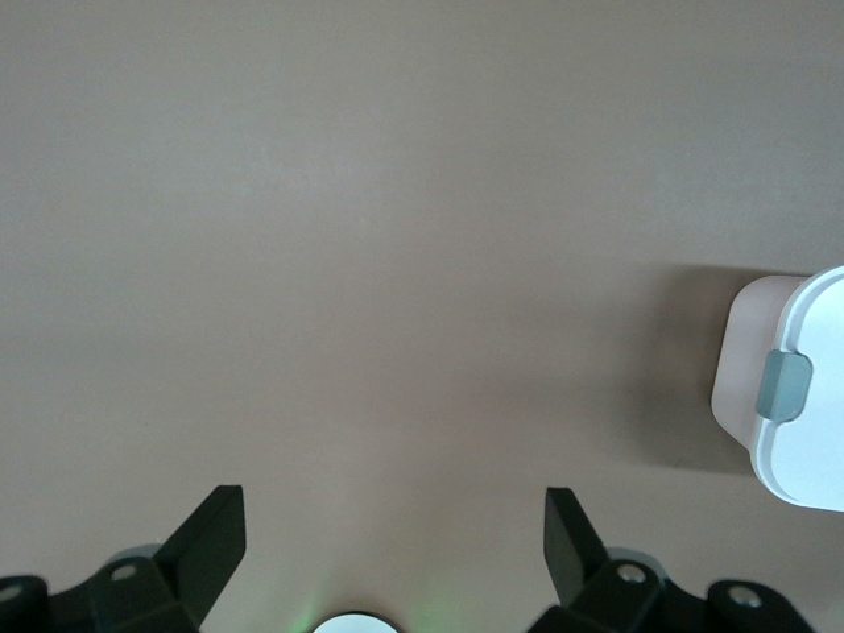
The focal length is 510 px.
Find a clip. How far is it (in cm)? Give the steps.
Pixel: (786, 387)
Endpoints: (776, 424), (792, 352)
Size in the image = sqrt((792 - 776)^2 + (424 - 352)^2) = 74 px
Physical size: about 6.9 cm
Depth = focal length * physical size / size in the image = 510 * 6.9 / 74 = 47.6 cm
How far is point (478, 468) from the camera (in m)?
0.65
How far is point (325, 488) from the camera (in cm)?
66.1
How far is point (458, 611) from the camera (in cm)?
68.7
